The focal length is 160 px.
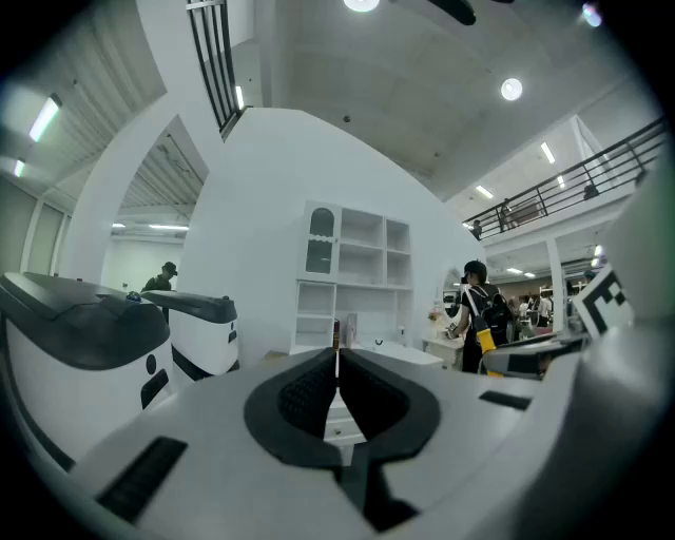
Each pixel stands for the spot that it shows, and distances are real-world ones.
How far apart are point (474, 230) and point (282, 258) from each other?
6377 mm

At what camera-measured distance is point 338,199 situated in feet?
5.217

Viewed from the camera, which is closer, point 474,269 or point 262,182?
point 474,269

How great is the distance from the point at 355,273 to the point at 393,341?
76.3 cm

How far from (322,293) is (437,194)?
607.0 centimetres

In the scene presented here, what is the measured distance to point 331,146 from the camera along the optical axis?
1720 mm

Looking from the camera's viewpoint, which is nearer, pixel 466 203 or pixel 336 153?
pixel 336 153

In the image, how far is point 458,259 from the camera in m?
1.877

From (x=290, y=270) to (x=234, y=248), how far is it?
55.6 centimetres

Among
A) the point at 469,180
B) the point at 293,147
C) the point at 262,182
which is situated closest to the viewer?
the point at 262,182

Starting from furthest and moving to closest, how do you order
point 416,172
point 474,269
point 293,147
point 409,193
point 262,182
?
point 416,172, point 409,193, point 293,147, point 262,182, point 474,269

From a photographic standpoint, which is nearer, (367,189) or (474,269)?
(474,269)

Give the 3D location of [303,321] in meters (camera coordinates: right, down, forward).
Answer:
(-0.280, 0.441, 1.307)

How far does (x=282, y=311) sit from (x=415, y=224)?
69.08 inches

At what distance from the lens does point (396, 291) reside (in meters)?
1.561

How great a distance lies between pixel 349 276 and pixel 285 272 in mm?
580

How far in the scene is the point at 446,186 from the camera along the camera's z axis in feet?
15.315

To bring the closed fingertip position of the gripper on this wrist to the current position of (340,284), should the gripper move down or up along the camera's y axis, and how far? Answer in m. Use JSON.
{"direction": "down", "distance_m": 0.058}

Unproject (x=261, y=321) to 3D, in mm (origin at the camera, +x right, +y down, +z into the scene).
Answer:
(-636, 439, 1246)

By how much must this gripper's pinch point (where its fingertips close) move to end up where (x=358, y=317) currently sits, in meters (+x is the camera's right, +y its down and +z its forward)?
(0.194, 0.395, 1.317)

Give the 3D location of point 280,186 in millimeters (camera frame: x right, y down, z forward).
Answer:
(-574, -856, 1477)

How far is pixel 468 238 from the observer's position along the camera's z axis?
2.034 metres

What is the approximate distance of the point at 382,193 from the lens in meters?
1.742

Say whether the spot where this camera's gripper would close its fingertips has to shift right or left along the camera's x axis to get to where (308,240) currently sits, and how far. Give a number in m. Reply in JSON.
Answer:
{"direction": "left", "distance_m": 0.215}

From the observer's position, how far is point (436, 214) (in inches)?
75.47

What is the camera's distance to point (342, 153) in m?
1.730

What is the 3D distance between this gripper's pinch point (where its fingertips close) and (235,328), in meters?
1.132
